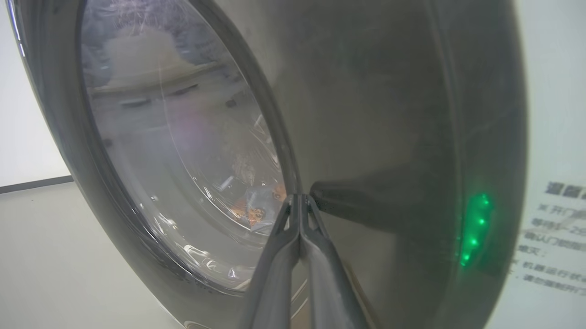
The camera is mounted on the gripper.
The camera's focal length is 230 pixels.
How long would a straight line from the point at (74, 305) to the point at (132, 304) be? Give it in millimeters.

About 182 mm

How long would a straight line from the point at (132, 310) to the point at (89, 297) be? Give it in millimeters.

About 171 mm

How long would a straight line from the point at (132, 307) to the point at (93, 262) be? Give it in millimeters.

About 260 mm

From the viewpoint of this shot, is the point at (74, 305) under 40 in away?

Yes

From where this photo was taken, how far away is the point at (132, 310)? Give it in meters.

About 0.562 m

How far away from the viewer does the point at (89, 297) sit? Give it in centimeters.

About 61.0 cm

